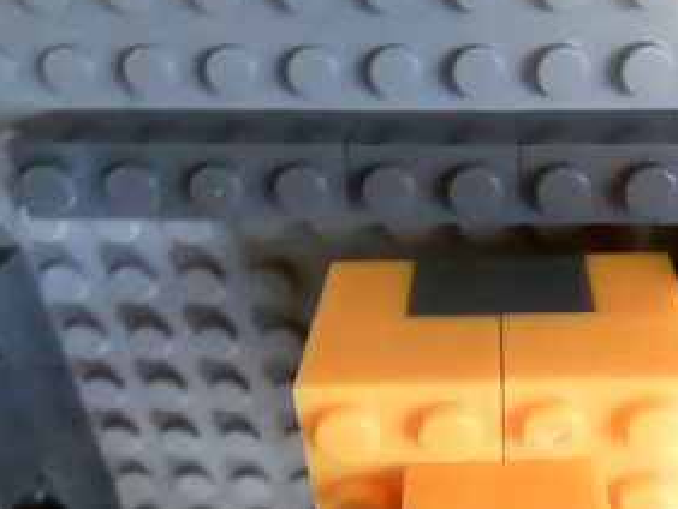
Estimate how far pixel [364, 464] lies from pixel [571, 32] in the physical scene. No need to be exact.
Approximately 4cm.
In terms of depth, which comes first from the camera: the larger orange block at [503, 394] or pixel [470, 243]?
The larger orange block at [503, 394].
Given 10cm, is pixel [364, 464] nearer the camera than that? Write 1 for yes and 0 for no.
1
